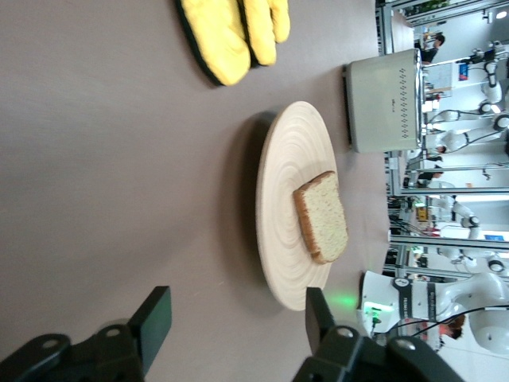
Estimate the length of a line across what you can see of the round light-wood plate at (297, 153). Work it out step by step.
Actual span ≈ 28.0 cm
Opposite edges: (288, 307), (302, 101)
Span in pixels = √((302 - 288)² + (307 - 101)²) = 206 px
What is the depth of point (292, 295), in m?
0.42
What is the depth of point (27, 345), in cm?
10.2
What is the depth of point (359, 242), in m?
0.98
